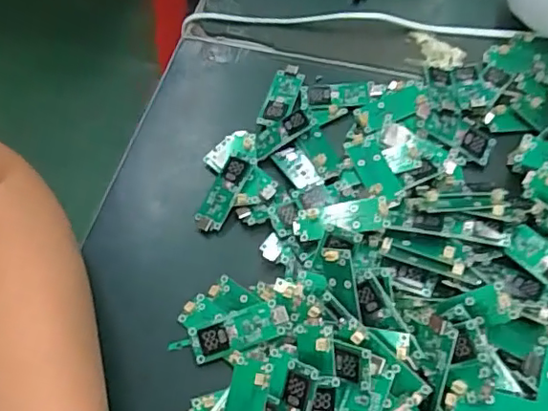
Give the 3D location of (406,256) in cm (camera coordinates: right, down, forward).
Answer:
(6.8, 2.6, 29.5)

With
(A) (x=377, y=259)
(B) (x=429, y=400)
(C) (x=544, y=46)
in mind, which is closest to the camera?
(B) (x=429, y=400)

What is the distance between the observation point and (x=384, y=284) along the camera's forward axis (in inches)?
11.06

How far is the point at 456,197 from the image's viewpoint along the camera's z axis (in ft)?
1.06

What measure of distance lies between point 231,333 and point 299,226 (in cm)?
6.7

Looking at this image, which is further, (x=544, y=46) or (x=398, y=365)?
(x=544, y=46)

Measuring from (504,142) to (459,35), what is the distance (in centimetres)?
9.4

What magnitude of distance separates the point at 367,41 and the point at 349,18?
0.02 metres

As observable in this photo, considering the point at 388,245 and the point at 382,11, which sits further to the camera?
the point at 382,11

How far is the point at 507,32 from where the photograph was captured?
1.284ft

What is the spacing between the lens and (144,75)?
1.53 m

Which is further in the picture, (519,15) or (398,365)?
(519,15)

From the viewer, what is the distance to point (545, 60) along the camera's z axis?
1.217ft

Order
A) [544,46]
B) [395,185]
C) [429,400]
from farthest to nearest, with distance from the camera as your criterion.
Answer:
[544,46] > [395,185] > [429,400]

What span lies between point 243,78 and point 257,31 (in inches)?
1.72

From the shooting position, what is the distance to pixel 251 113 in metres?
0.37

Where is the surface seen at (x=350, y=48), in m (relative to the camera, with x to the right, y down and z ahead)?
(0.053, -0.108, 0.395)

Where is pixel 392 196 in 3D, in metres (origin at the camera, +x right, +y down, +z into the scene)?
(0.067, -0.005, 0.325)

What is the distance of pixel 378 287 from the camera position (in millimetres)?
275

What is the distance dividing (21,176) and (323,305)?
0.16 metres

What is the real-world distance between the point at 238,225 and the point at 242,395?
0.325 ft

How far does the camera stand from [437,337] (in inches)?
10.35

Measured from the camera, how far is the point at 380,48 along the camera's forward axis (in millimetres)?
394
